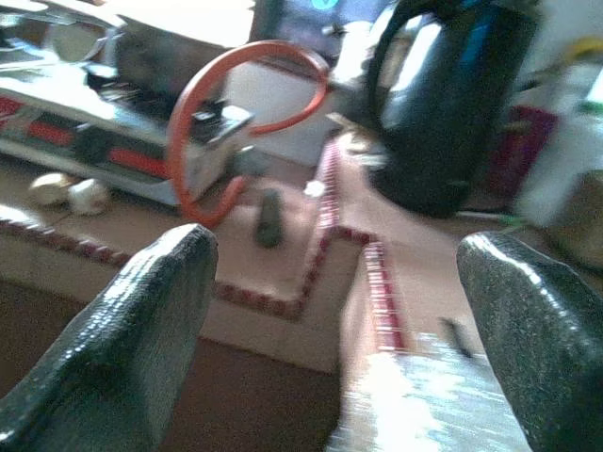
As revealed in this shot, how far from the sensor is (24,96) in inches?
19.41

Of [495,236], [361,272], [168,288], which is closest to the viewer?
[168,288]

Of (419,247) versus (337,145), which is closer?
(419,247)

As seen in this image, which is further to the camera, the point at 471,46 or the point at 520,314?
the point at 471,46

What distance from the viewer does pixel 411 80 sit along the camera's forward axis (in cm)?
45.1

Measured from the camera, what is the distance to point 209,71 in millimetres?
422

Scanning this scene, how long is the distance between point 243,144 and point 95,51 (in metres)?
0.328

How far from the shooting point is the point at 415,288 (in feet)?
0.996

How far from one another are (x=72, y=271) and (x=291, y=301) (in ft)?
0.799

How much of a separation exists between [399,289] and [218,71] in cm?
31.3

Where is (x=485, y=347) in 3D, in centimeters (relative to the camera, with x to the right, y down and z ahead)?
(4.4, 3.0, 8.9)

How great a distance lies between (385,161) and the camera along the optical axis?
0.486 metres

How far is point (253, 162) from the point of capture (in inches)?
26.51

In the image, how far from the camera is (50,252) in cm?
40.6

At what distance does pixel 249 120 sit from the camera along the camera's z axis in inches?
29.86

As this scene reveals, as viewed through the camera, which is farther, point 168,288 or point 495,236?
point 495,236

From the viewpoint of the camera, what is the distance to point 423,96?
1.455 ft

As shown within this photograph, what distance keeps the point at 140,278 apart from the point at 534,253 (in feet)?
0.261

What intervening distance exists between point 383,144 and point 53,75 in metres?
0.551

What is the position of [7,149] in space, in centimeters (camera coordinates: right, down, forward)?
(-38.4, -9.4, 48.8)

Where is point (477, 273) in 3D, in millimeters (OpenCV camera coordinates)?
(43, 13, 92)

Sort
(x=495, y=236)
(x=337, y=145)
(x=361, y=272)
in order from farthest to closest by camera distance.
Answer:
(x=337, y=145) > (x=361, y=272) > (x=495, y=236)

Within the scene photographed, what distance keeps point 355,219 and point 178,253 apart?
1.083 ft
